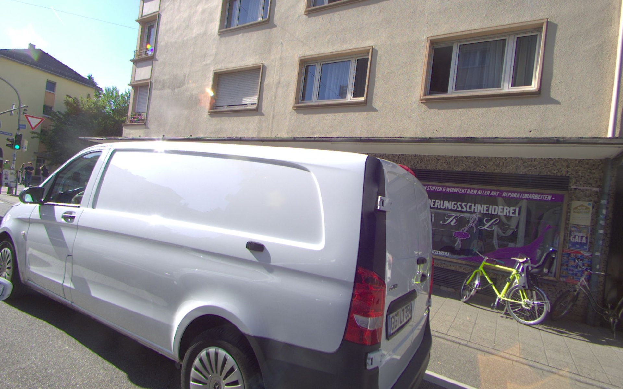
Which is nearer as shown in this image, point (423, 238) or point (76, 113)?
point (423, 238)

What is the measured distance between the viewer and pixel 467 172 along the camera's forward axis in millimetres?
6958

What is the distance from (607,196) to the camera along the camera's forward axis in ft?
18.6

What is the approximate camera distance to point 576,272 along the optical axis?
5.93 m

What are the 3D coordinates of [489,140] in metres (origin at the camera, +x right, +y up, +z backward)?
(3.16, 1.09, -5.73)

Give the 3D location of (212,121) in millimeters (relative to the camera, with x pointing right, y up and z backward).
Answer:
(-3519, 2752, -11242)

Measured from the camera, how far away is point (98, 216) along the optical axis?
279cm

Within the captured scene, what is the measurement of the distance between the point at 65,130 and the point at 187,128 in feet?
94.9

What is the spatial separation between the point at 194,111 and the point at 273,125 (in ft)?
12.6

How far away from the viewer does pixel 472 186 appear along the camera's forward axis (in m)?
6.74

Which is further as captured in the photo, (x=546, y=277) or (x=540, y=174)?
(x=540, y=174)

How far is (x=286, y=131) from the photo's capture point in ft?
31.3

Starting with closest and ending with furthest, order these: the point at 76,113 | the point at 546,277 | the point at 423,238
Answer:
the point at 423,238 → the point at 546,277 → the point at 76,113

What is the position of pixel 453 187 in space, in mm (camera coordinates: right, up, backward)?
(3071, 333, -6980)

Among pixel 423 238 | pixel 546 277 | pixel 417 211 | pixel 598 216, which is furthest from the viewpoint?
pixel 598 216

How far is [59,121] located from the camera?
34739 mm

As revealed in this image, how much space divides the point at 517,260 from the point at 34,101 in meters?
47.5

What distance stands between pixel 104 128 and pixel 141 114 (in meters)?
25.6

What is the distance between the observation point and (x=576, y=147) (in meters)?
5.26

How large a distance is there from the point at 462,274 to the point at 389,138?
3.45 meters

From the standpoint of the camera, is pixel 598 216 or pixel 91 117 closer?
pixel 598 216

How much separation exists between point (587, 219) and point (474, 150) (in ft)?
7.51

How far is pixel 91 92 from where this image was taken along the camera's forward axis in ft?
133
